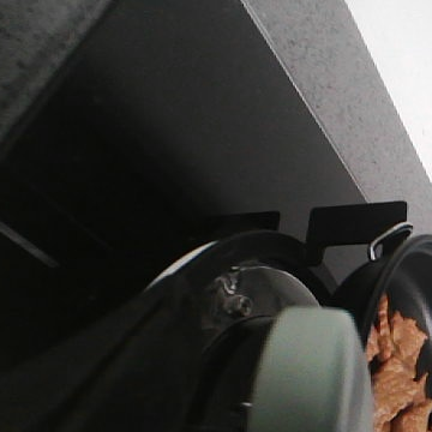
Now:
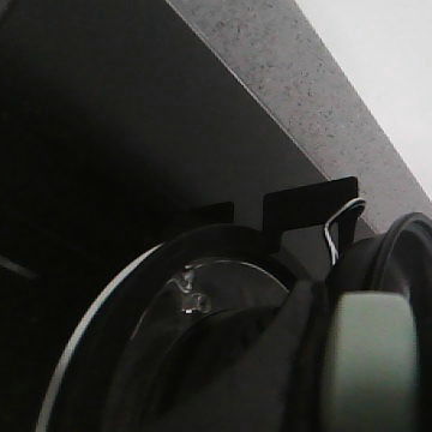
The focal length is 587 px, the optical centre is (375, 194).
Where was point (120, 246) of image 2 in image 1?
[177, 238]
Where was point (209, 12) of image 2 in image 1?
[283, 30]
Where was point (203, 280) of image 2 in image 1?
[246, 283]
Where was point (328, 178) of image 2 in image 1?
[368, 201]
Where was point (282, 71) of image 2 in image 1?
[339, 93]
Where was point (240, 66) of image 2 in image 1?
[303, 84]
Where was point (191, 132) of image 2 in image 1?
[253, 140]
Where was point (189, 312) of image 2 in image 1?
[229, 313]
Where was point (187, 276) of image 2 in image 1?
[233, 277]
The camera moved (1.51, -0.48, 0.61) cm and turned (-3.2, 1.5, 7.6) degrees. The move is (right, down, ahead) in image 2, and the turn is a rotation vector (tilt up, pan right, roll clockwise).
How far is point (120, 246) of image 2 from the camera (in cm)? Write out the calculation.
Same point in image 1: (177, 238)
Lens distortion: small
With the camera's turn undone = (177, 238) rotated by (3.2, -1.5, -7.6) degrees = (166, 232)
Parallax in x = 166 − 120 = 46 px
Pixels from centre = 166 − 375 = -209 px
Depth = (focal length × move right − pixels from centre × move ahead) / parallax = (587 × 1.51 − (-209) × 0.61) / 46 = (886.37 − (-127.49)) / 46 = 1013.86 / 46 = 22.0 cm
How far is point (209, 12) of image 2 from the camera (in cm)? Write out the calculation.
Same point in image 1: (283, 30)
Lens distortion: small
With the camera's turn undone = (283, 30) rotated by (3.2, -1.5, -7.6) degrees = (242, 8)
Parallax in x = 242 − 209 = 33 px
Pixels from centre = 242 − 375 = -133 px
Depth = (focal length × move right − pixels from centre × move ahead) / parallax = (587 × 1.51 − (-133) × 0.61) / 33 = (886.37 − (-81.13)) / 33 = 967.5 / 33 = 29.3 cm
